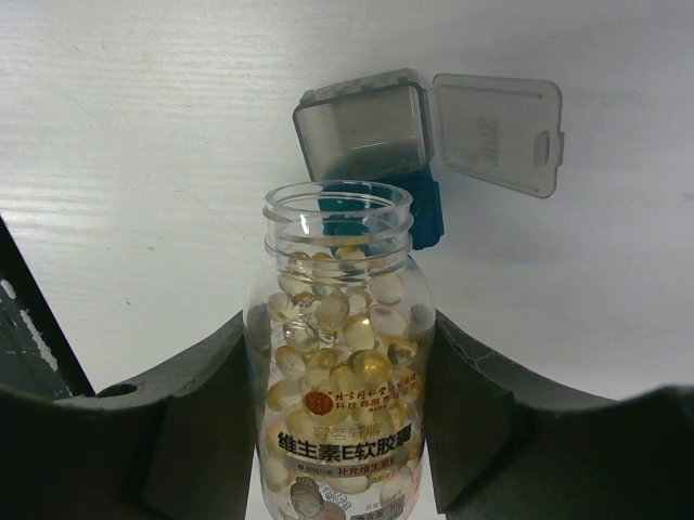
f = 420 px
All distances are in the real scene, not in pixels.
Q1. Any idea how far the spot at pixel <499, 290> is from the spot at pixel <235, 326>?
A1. 0.12 m.

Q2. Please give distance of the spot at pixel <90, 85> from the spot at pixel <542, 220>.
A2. 0.17 m.

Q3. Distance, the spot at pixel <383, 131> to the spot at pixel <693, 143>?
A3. 0.11 m.

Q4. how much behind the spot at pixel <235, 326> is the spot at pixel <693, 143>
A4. 0.02 m.

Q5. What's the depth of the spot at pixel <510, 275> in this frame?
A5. 0.18 m.

